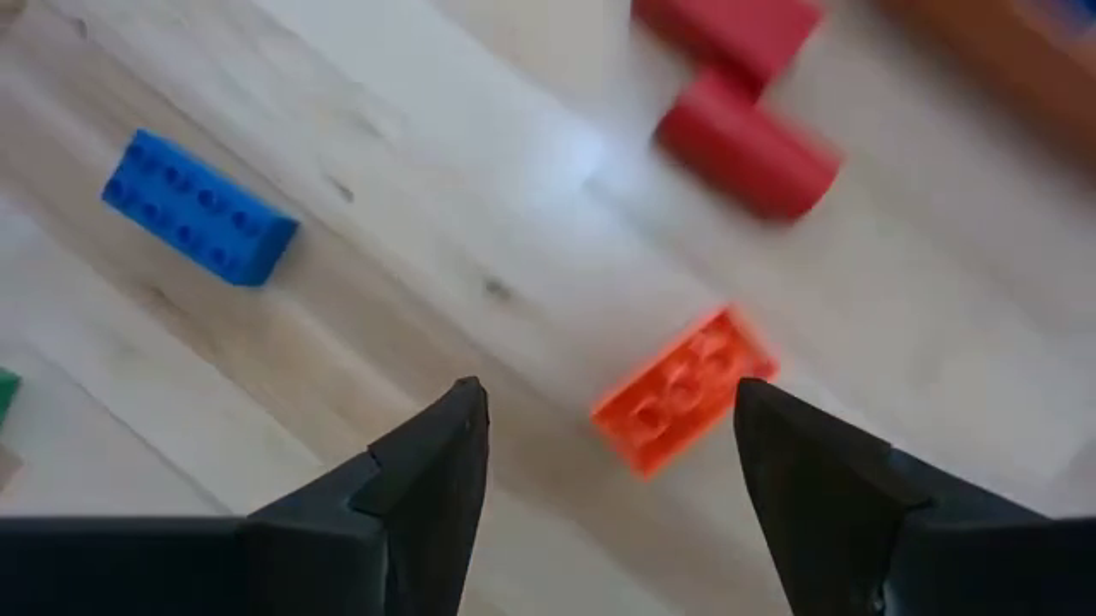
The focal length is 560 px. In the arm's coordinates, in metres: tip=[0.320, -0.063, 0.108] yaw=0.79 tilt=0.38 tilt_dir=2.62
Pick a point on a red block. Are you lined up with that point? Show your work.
Red block: at (750, 154)
Where the gripper would land: (612, 362)
Offset right in the picture ≈ 0.048 m
Offset up in the picture ≈ 0.074 m
Picture right, in the arm's axes = (cos(yaw), sin(yaw)) = (cos(0.79), sin(0.79)) = (0.704, 0.710)
Picture up, in the arm's axes = (-sin(yaw), cos(yaw)) = (-0.710, 0.704)
Move = offset right * picture right + offset up * picture up = 0.048 * (0.704, 0.710) + 0.074 * (-0.710, 0.704) = (-0.019, 0.086) m
New position = tip + move = (0.320, -0.063) + (-0.019, 0.086) = (0.301, 0.023) m
Length of the move = sqrt((-0.019)^2 + 0.086^2) = 0.088 m
Lined up (within 0.02 m)? 0.088 >= 0.02, so no
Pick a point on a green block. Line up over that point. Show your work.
Green block: at (9, 379)
Where the gripper would land: (612, 362)
Offset right in the picture ≈ -0.257 m
Offset up in the picture ≈ -0.009 m
Picture right, in the arm's axes = (cos(yaw), sin(yaw)) = (cos(0.79), sin(0.79)) = (0.704, 0.710)
Picture up, in the arm's axes = (-sin(yaw), cos(yaw)) = (-0.710, 0.704)
Move = offset right * picture right + offset up * picture up = -0.257 * (0.704, 0.710) + (-0.009) * (-0.710, 0.704) = (-0.175, -0.189) m
New position = tip + move = (0.320, -0.063) + (-0.175, -0.189) = (0.145, -0.252) m
Length of the move = sqrt((-0.175)^2 + (-0.189)^2) = 0.258 m
Lined up to begin with (within 0.02 m)? 0.258 >= 0.02, so no
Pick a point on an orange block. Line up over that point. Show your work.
Orange block: at (672, 402)
Where the gripper would land: (612, 362)
Offset right in the picture ≈ 0.022 m
Offset up in the picture ≈ -0.012 m
Picture right, in the arm's axes = (cos(yaw), sin(yaw)) = (cos(0.79), sin(0.79)) = (0.704, 0.710)
Picture up, in the arm's axes = (-sin(yaw), cos(yaw)) = (-0.710, 0.704)
Move = offset right * picture right + offset up * picture up = 0.022 * (0.704, 0.710) + (-0.012) * (-0.710, 0.704) = (0.024, 0.007) m
New position = tip + move = (0.320, -0.063) + (0.024, 0.007) = (0.344, -0.056) m
Length of the move = sqrt(0.024^2 + 0.007^2) = 0.025 m
Lined up to begin with (within 0.02 m)? 0.025 >= 0.02, so no
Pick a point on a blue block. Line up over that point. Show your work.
Blue block: at (168, 190)
Where the gripper would land: (612, 362)
Offset right in the picture ≈ -0.169 m
Offset up in the picture ≈ 0.066 m
Picture right, in the arm's axes = (cos(yaw), sin(yaw)) = (cos(0.79), sin(0.79)) = (0.704, 0.710)
Picture up, in the arm's axes = (-sin(yaw), cos(yaw)) = (-0.710, 0.704)
Move = offset right * picture right + offset up * picture up = -0.169 * (0.704, 0.710) + 0.066 * (-0.710, 0.704) = (-0.166, -0.074) m
New position = tip + move = (0.320, -0.063) + (-0.166, -0.074) = (0.154, -0.137) m
Length of the move = sqrt((-0.166)^2 + (-0.074)^2) = 0.182 m
Lined up to begin with (within 0.02 m)? 0.182 >= 0.02, so no
